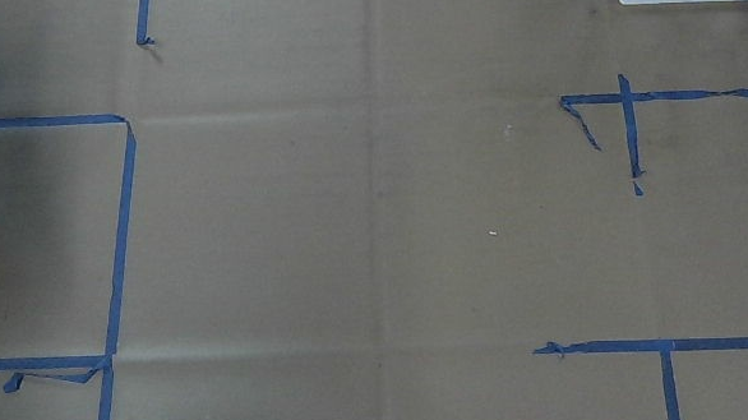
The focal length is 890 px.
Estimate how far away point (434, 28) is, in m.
0.917
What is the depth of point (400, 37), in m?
0.914
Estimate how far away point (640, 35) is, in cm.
90.4
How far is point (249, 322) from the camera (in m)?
0.803
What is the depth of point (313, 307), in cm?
80.4
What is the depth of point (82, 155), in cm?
88.3
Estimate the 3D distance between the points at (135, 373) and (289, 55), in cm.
34.0
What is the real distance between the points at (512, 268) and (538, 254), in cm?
2.9
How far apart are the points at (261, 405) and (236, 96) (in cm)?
30.2
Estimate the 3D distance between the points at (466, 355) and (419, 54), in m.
0.303
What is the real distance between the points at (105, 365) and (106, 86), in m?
0.280
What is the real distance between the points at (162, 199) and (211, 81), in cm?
13.1
